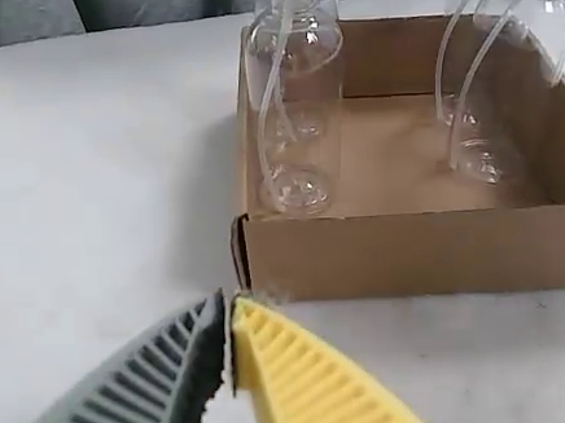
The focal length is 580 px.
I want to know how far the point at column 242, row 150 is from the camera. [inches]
11.2 inches
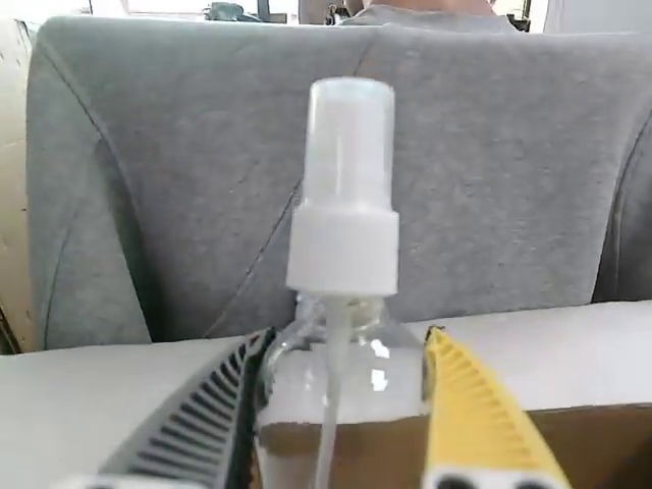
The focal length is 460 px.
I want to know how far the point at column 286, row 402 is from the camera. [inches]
4.0 inches
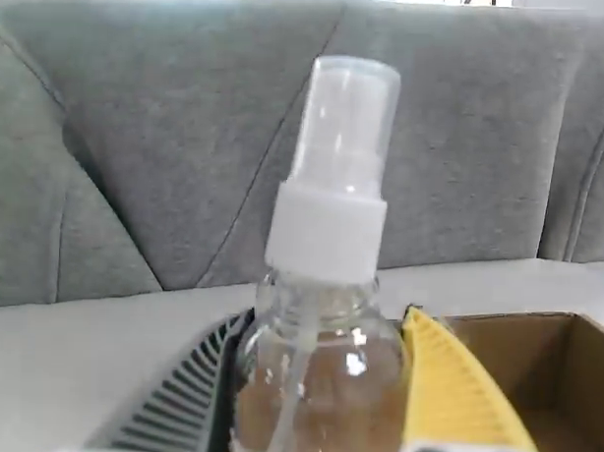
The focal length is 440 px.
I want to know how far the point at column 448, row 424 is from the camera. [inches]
3.3 inches
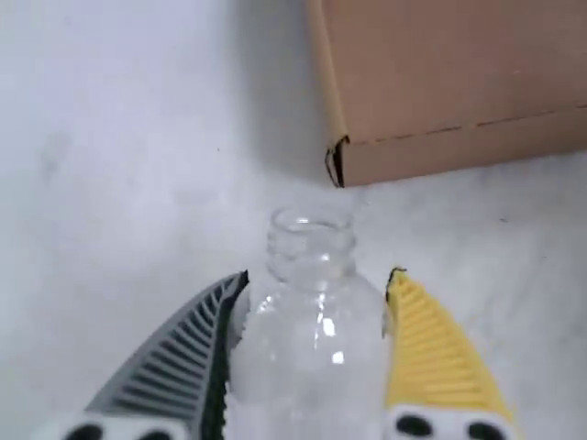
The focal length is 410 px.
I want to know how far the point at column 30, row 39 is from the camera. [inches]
8.3 inches
